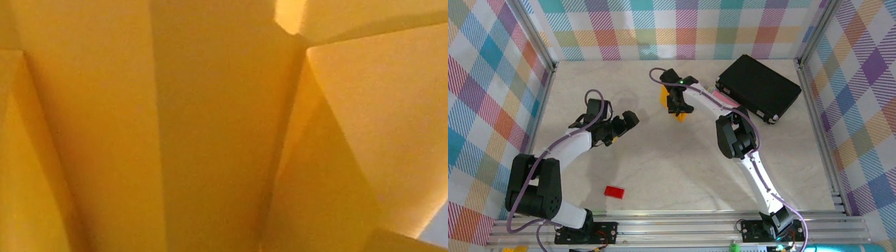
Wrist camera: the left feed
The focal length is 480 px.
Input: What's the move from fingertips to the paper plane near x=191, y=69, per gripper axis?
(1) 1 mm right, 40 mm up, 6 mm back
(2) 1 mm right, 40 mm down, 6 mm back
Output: 1
